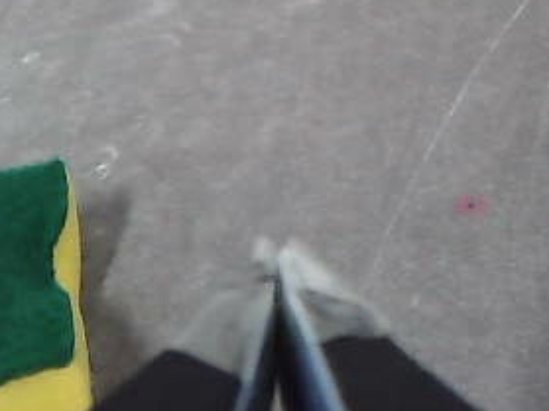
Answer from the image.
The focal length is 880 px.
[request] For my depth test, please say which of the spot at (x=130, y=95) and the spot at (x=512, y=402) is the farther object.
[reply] spot at (x=130, y=95)
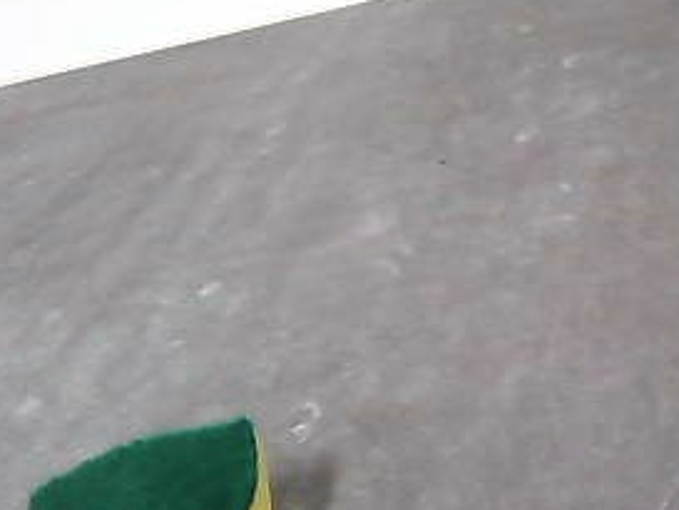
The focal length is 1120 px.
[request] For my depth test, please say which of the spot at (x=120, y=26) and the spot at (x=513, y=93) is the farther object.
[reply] spot at (x=120, y=26)
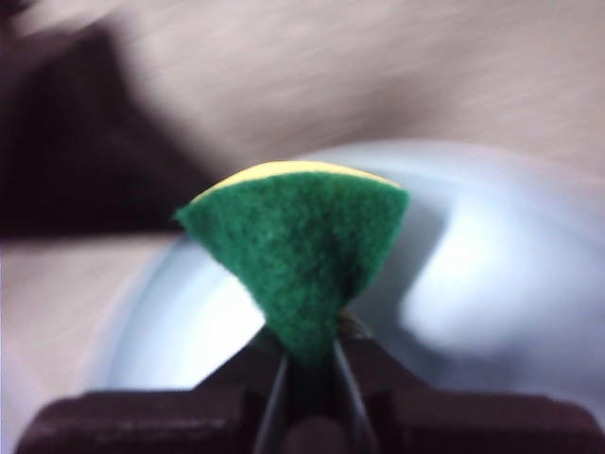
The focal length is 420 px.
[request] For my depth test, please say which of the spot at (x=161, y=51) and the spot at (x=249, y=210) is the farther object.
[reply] spot at (x=161, y=51)
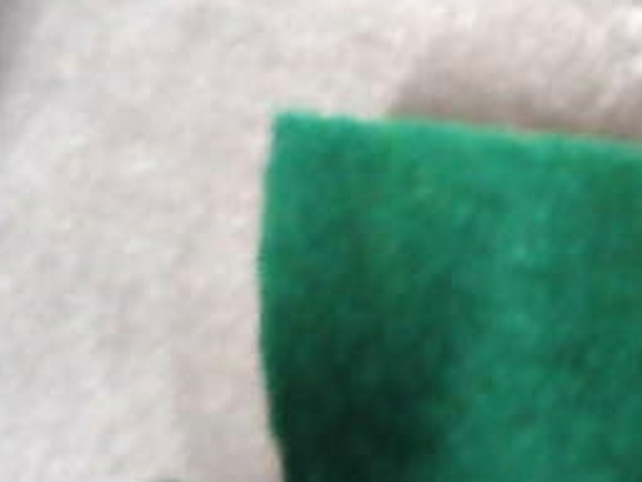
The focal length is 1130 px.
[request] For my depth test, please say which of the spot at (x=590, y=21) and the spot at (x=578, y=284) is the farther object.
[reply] spot at (x=590, y=21)
